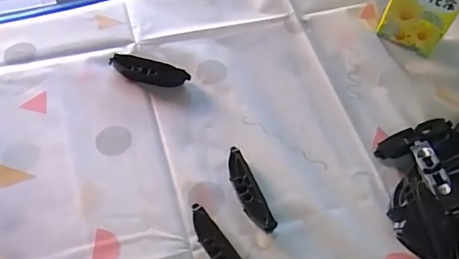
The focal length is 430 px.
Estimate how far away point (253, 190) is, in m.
0.361
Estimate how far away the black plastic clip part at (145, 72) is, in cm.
43.7
